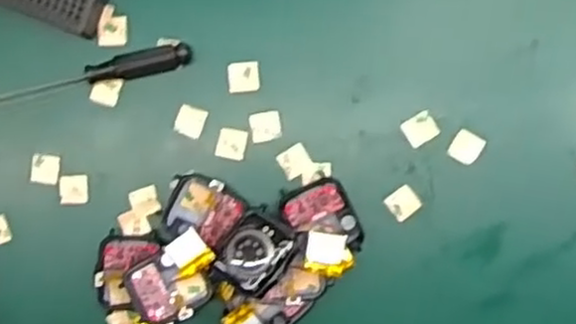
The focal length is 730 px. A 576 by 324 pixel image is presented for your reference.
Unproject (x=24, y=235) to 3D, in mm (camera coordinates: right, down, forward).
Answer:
(-154, 42, 410)

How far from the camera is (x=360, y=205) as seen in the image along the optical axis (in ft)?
1.362

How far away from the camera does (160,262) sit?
0.390 meters

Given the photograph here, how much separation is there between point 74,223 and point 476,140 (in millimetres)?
231

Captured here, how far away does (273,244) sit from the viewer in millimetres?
387

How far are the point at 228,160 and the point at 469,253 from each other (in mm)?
144

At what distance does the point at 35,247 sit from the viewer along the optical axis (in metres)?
0.410

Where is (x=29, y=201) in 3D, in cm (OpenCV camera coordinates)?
(-15.0, 2.2, 40.9)

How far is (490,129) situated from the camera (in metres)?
0.419

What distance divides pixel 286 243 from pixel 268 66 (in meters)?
0.101

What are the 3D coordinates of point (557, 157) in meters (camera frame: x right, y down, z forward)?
(0.147, -0.002, 0.421)

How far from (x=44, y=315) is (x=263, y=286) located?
0.134 m

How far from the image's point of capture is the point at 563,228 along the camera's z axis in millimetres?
422

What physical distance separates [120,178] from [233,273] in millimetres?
86

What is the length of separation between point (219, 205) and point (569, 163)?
19.3 centimetres

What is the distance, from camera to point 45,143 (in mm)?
406

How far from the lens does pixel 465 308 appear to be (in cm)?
42.1

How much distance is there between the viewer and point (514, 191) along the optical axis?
1.379 feet
